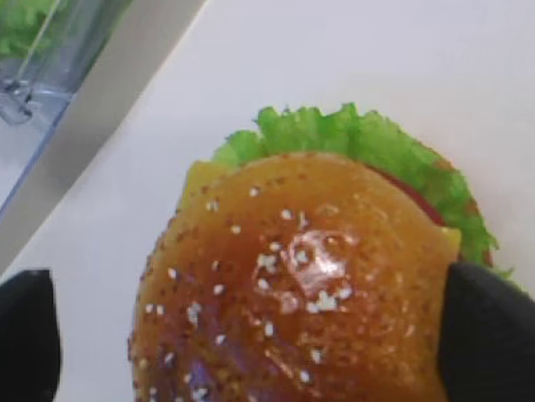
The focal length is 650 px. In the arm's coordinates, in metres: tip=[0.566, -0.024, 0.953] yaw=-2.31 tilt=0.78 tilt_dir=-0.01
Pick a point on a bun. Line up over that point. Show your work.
Bun: at (300, 352)
Where the gripper would land: (280, 335)
Error right in the picture ~ 0.003 m
Error up in the picture ~ -0.002 m
Picture right, in the arm's axes = (cos(yaw), sin(yaw)) = (cos(-2.31), sin(-2.31)) = (-0.674, -0.739)
Picture up, in the arm's axes = (-sin(yaw), cos(yaw)) = (0.739, -0.674)
Move = error right * picture right + error up * picture up = 0.003 * (-0.674, -0.739) + (-0.002) * (0.739, -0.674) = (-0.004, -0.001) m
Target = tip + move = (0.566, -0.024) + (-0.004, -0.001) = (0.562, -0.025) m
Distance to move = sqrt((-0.004)**2 + (-0.001)**2) = 0.004 m
Lined up already (within 0.02 m)? 0.004 < 0.02, so yes
